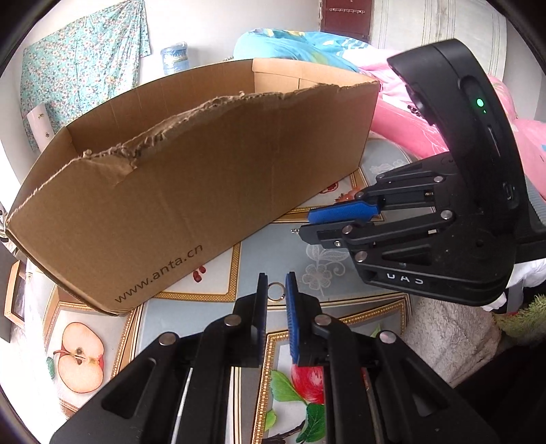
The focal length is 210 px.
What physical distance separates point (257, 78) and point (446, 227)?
1.071 feet

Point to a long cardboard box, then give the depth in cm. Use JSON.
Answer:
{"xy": [204, 171], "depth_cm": 10.1}

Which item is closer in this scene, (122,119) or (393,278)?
(393,278)

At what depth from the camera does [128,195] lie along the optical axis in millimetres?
78

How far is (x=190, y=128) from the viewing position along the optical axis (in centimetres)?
8.0

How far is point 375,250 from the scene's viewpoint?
0.331ft

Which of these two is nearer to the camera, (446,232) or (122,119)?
(446,232)

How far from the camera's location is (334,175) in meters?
0.20

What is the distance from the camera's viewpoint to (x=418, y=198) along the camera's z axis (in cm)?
12.2

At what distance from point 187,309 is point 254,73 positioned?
0.34 m

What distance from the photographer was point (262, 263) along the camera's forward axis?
0.16 metres

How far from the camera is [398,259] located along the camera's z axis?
9.1 centimetres

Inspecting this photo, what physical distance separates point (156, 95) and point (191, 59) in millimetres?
2045

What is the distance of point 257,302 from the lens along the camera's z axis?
0.09m

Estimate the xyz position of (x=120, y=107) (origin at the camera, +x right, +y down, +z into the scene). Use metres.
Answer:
(-0.195, -0.157, 0.179)

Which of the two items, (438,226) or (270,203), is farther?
(270,203)

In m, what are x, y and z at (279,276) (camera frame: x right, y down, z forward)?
(0.005, 0.033, 0.149)

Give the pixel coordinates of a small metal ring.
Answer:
(272, 294)

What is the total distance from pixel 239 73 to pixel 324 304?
0.33m
